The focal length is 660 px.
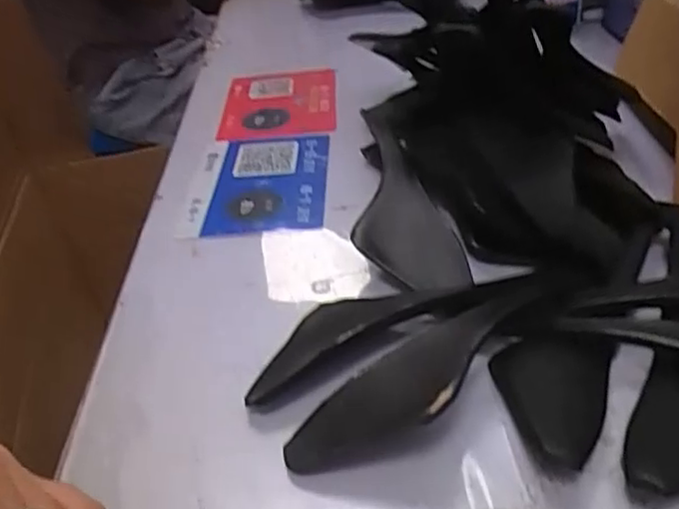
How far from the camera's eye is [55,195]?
124.2cm

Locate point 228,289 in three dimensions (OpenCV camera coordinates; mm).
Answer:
(-80, 25, 477)

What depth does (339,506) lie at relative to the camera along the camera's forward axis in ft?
1.082

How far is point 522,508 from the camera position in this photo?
1.046ft

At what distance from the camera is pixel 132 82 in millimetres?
1330

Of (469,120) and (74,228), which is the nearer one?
(469,120)

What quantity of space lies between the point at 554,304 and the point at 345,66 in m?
0.768

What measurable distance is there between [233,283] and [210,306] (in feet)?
0.087

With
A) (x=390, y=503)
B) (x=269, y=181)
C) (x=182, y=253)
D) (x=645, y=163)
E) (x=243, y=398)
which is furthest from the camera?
(x=645, y=163)

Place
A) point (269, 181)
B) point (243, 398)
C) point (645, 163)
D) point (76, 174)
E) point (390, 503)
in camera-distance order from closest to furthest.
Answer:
1. point (390, 503)
2. point (243, 398)
3. point (269, 181)
4. point (645, 163)
5. point (76, 174)

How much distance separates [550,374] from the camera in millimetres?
372

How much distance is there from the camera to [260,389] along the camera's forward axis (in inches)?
14.99

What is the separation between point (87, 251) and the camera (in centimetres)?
127.5

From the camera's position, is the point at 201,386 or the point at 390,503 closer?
the point at 390,503

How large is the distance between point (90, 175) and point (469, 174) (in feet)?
2.871

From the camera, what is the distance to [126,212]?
1.215 m

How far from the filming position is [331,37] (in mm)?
1008

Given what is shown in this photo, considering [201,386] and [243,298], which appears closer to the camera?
[201,386]

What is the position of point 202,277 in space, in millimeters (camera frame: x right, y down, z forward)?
(-102, 17, 493)

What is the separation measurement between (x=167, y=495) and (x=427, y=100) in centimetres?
33.8

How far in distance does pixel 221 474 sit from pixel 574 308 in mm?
221

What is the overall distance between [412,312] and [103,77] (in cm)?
111.8

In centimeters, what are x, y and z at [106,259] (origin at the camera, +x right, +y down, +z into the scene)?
(-44.8, 1.1, 127.7)
